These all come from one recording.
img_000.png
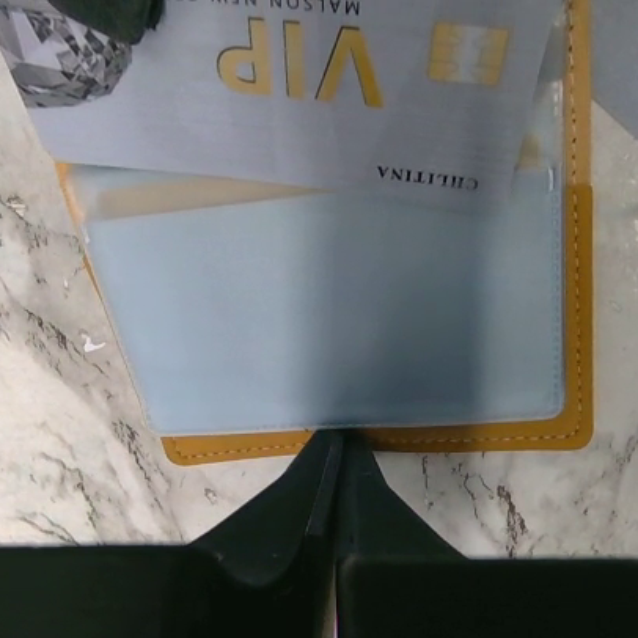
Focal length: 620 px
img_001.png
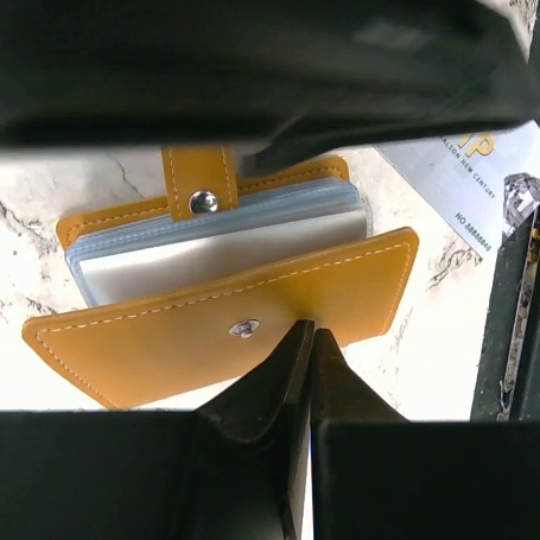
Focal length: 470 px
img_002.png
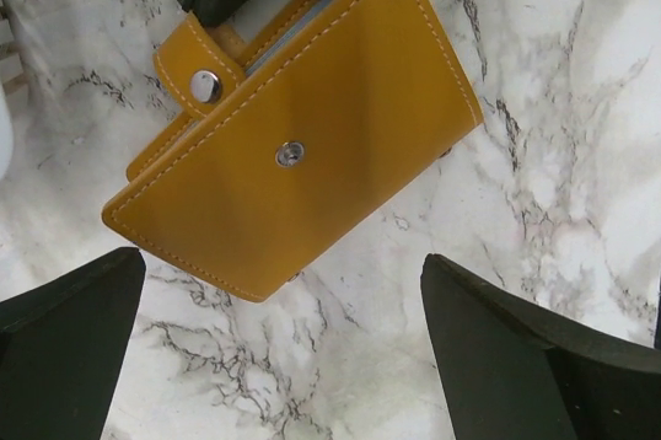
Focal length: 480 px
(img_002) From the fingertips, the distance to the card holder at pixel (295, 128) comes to 45 millimeters.
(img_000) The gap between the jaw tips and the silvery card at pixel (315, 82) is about 83 millimeters.
